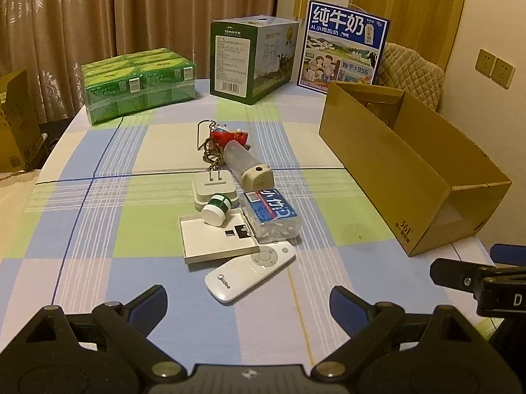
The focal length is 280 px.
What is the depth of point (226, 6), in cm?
116.4
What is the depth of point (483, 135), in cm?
70.9
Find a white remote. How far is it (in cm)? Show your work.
Location: (242, 272)
Opposite edges: (242, 255), (260, 281)
Size in pixels = √((260 - 242)² + (281 - 255)²) = 32 px
True size ≈ 3.7 cm
Distance = focal length × true size / size in pixels = 280 × 3.7 / 32 = 32.4 cm
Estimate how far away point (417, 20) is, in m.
0.65
